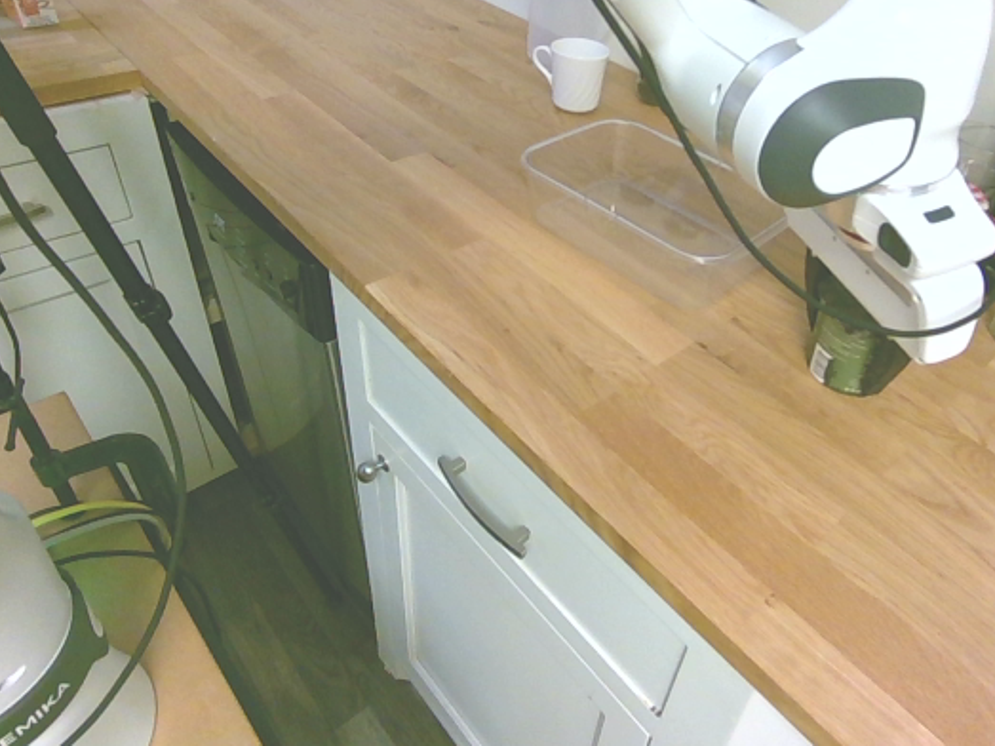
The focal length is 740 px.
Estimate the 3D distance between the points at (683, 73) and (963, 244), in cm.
21.2
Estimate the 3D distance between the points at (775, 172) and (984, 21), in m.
0.15
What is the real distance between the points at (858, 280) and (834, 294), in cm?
9.1
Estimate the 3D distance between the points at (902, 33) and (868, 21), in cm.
2.0
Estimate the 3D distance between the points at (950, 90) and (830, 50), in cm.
8.4
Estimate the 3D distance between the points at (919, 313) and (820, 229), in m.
0.13
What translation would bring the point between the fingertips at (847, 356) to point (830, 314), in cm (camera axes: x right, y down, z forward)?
-0.9, -3.7, 1.9
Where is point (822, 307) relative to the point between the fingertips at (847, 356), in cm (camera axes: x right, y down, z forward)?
-2.0, -4.4, 0.8
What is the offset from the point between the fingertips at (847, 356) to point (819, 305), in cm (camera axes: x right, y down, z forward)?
-2.4, -4.6, 0.4
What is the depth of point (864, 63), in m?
0.42
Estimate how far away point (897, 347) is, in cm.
56.9
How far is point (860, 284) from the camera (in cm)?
57.8
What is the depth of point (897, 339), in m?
0.56
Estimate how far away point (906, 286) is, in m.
0.53
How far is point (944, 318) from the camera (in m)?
0.50
